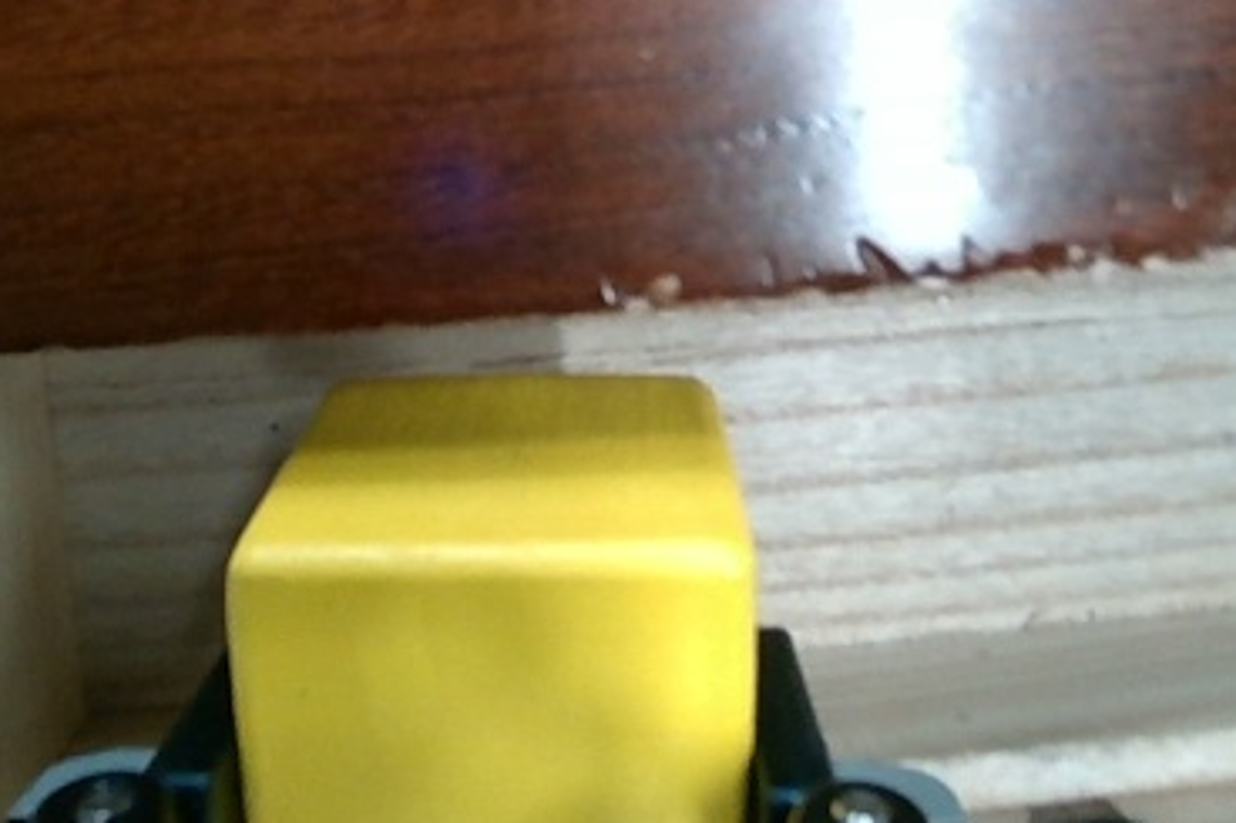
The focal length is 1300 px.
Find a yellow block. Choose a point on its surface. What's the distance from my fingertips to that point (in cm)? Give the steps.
Where the fingertips would meet: at (524, 696), depth ≈ 16.4 cm
Yellow block: at (492, 589), depth ≈ 12.0 cm
Ahead = object depth - fingertip depth = 12.0 - 16.4 = -4.4 cm
Right of the fingertips ≈ 0.0 cm
Down from the fingertips ≈ -2.6 cm
Straight-line distance = √(ahead² + right² + down²) = √((-4.4)² + 0.0² + (-2.6)²) = 5.1 cm
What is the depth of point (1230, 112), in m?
0.130
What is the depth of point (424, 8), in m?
0.125
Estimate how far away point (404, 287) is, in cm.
12.7
